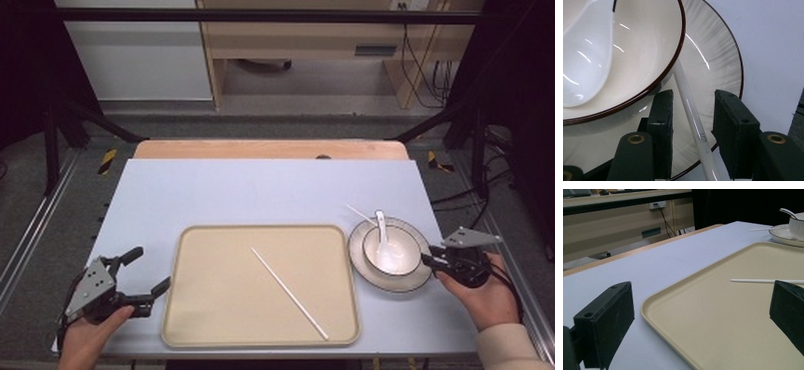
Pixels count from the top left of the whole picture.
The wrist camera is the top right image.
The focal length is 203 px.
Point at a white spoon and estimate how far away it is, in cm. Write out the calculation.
Location: (579, 62)
Endpoints: (566, 31), (611, 61)
Size in the image = √((611 − 566)² + (61 − 31)²) = 54 px
Actual size ≈ 3.4 cm
Depth = focal length × actual size ÷ size in the image = 203 × 3.4 ÷ 54 = 12.8 cm
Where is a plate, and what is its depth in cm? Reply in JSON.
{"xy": [712, 52], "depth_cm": 17.0}
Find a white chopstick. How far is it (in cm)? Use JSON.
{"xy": [695, 136], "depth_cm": 10.4}
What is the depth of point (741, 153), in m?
0.075
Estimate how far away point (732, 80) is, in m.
0.152
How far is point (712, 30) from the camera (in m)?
0.169
